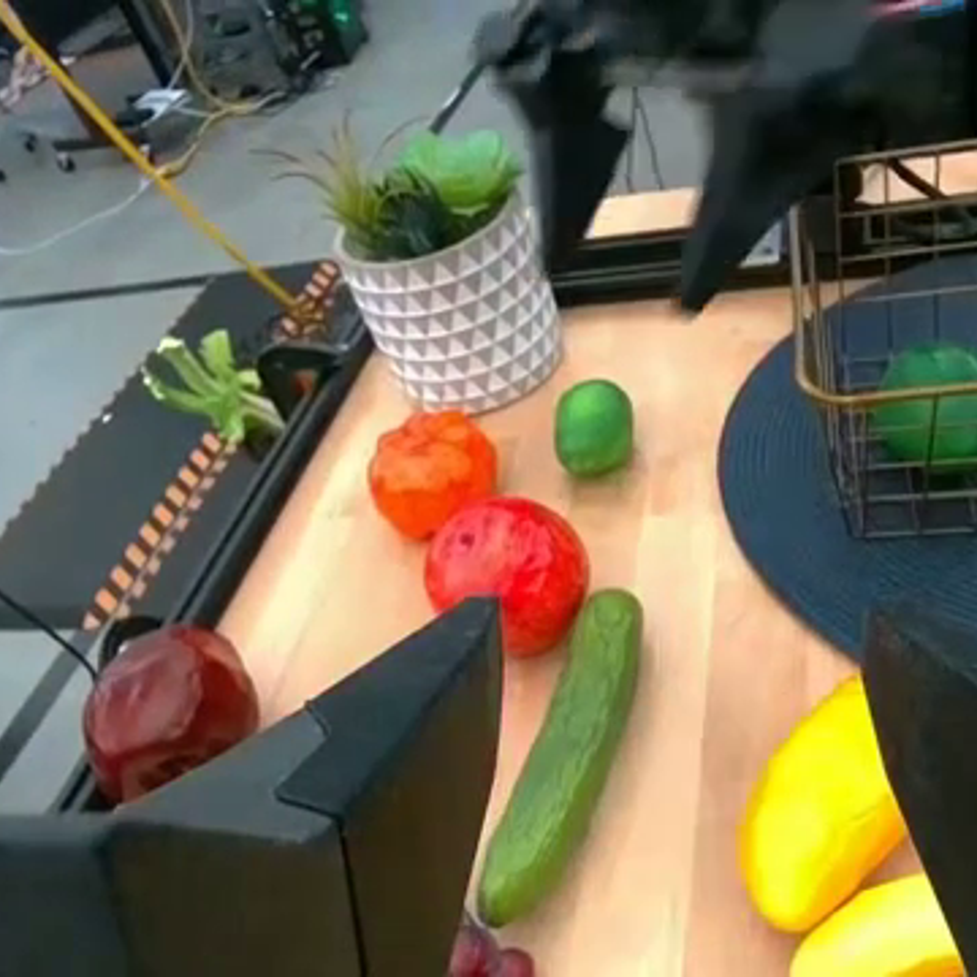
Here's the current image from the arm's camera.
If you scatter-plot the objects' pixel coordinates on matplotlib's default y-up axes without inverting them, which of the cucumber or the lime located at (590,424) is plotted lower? the lime
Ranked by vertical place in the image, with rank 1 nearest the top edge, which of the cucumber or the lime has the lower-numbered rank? the lime
